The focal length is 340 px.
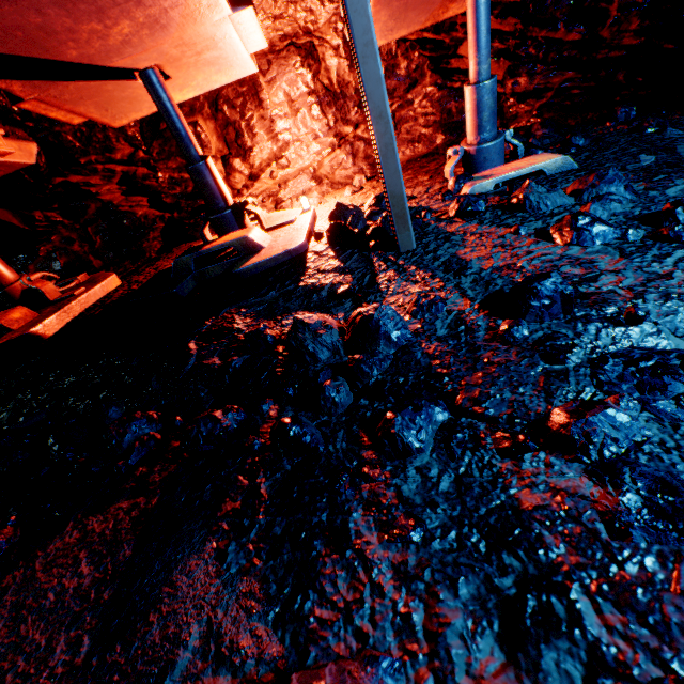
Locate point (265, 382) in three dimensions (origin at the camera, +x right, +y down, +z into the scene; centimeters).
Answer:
(-39, 20, 173)

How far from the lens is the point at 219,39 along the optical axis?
264cm

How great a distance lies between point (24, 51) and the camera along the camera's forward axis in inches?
82.9

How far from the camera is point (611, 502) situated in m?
0.84

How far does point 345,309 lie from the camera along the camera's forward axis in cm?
205

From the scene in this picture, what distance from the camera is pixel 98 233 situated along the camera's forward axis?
5859mm

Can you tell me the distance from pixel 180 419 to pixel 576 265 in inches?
81.2

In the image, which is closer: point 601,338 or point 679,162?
point 601,338

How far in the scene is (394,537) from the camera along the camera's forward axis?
934 millimetres

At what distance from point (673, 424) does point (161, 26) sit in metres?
3.44

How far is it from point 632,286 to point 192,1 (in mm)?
2985

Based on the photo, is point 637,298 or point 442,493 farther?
point 637,298

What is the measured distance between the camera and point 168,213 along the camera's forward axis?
221 inches

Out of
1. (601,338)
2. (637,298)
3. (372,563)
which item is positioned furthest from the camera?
(637,298)

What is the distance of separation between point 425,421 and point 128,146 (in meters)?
6.00

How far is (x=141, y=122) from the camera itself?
4832 mm

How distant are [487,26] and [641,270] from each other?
2.42 metres

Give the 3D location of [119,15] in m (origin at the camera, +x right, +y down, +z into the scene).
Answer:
(-1.36, -1.99, 2.08)

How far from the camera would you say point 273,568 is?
3.22ft

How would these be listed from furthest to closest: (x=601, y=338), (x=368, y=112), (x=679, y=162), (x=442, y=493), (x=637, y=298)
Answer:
(x=679, y=162) > (x=368, y=112) > (x=637, y=298) > (x=601, y=338) > (x=442, y=493)

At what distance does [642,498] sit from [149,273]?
4.78 m

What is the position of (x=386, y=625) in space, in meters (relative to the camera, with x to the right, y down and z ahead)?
(0.10, 0.66, 0.79)

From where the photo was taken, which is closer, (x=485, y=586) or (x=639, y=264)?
(x=485, y=586)
